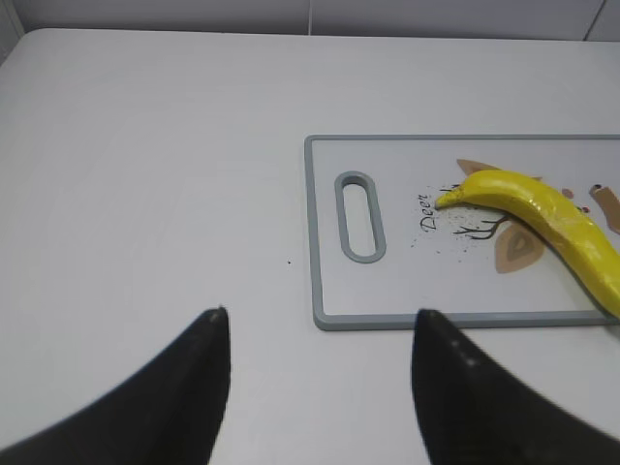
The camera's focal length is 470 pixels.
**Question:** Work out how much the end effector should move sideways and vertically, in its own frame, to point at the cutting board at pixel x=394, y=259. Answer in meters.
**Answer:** The gripper should go 0.068 m right and 0.105 m down.

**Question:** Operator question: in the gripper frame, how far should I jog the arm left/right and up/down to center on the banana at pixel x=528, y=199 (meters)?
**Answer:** Aligning the claw with the banana at pixel x=528, y=199 in gripper coordinates takes 0.187 m right and 0.060 m down.

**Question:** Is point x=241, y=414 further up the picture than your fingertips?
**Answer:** No.

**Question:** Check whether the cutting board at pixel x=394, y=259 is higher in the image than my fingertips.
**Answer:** Yes.

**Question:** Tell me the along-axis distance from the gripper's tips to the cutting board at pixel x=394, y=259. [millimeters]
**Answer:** Around 275 mm forward.

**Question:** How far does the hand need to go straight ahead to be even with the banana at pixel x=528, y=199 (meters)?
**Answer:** The banana at pixel x=528, y=199 is 0.304 m ahead.

